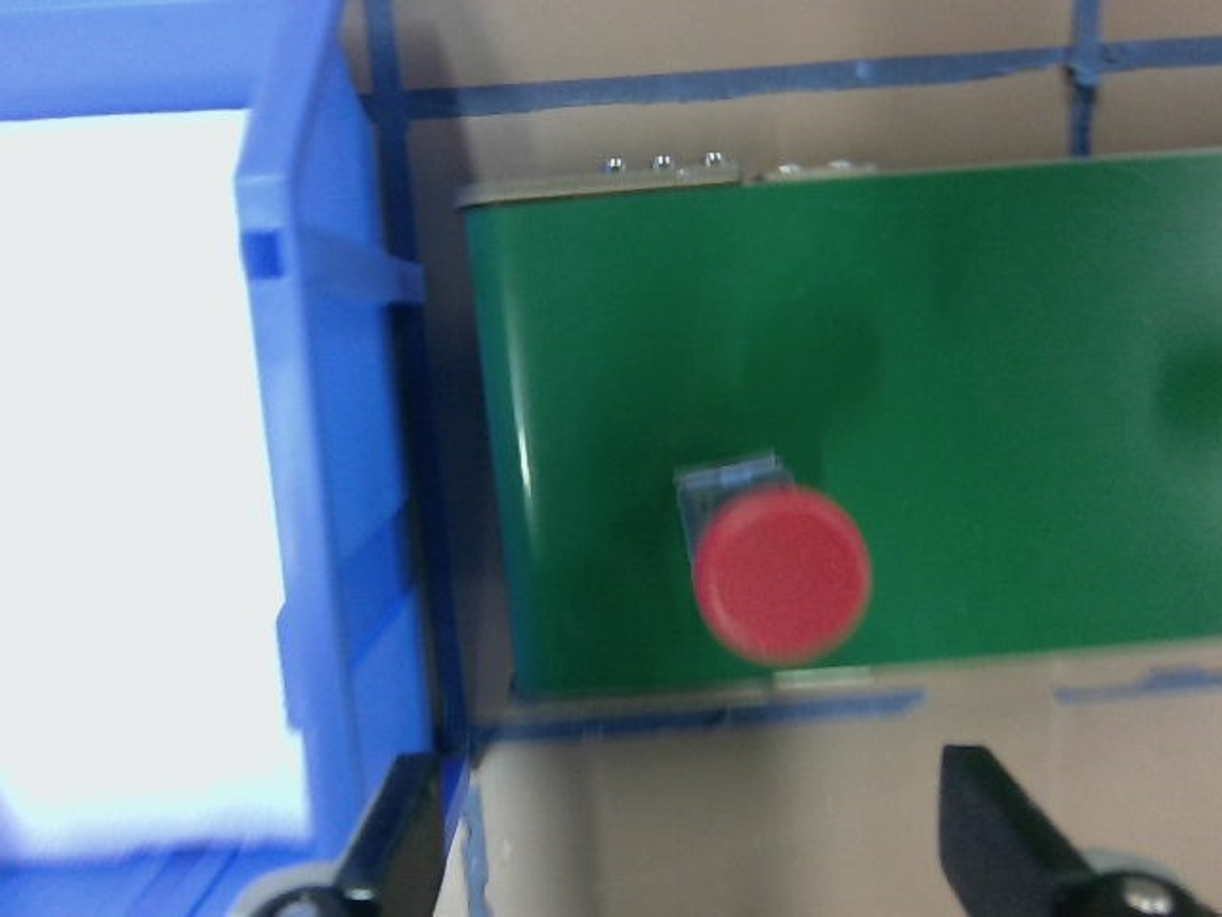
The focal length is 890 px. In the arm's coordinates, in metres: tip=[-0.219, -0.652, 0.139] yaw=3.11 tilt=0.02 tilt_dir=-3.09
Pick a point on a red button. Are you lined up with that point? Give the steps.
Red button: pixel (783, 562)
Where the gripper would land: (651, 612)
Gap right in the picture ≈ 0.029 m
Gap up in the picture ≈ 0.027 m
Picture right, in the arm's axes = (cos(yaw), sin(yaw)) = (cos(3.11), sin(3.11)) = (-1.000, 0.032)
Picture up, in the arm's axes = (-sin(yaw), cos(yaw)) = (-0.032, -1.000)
Move = gap right × picture right + gap up × picture up = 0.029 × (-1.000, 0.032) + 0.027 × (-0.032, -1.000) = (-0.030, -0.026) m
Goal = tip + move = (-0.219, -0.652) + (-0.030, -0.026) = (-0.249, -0.678) m
Length of the move = √((-0.030)² + (-0.026)²) = 0.040 m
Lined up (within 0.02 m)? 0.040 ≥ 0.02, so no
